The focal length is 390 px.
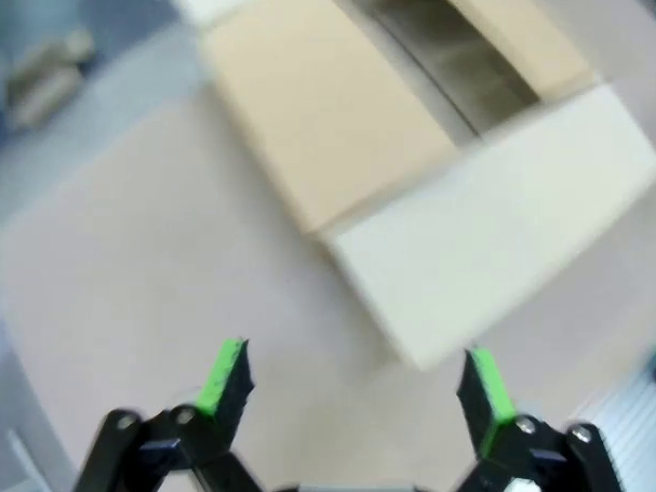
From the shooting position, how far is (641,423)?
0.499m

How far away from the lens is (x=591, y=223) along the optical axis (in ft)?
0.990

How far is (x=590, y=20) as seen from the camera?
1.597ft

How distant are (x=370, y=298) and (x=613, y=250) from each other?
1.188ft

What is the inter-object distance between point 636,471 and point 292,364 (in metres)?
0.692

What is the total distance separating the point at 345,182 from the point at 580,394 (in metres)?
0.373

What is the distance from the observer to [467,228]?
29.3 centimetres

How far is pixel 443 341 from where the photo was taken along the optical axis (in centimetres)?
27.1

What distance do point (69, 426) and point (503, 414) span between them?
45.3 cm

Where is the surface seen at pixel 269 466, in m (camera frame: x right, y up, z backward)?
(-0.060, -0.222, -0.350)

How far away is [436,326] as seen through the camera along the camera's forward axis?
27.4 centimetres

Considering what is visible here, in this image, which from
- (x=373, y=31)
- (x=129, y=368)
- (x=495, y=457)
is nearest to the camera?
(x=495, y=457)

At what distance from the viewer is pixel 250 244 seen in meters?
0.396

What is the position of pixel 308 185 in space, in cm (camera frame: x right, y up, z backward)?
(-1.5, 4.6, -29.5)

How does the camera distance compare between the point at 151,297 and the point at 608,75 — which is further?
the point at 608,75

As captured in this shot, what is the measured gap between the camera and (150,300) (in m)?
0.381

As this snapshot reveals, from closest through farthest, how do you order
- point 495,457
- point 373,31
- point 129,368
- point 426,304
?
point 495,457, point 426,304, point 129,368, point 373,31

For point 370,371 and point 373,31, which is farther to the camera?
point 373,31

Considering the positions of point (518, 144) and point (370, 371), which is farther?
point (370, 371)

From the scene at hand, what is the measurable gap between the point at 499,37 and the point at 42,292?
1.883ft

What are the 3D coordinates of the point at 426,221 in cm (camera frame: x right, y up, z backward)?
(7.5, 1.9, -29.3)

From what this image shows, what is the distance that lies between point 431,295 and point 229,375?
0.640ft

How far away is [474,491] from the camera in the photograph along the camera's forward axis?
69 millimetres
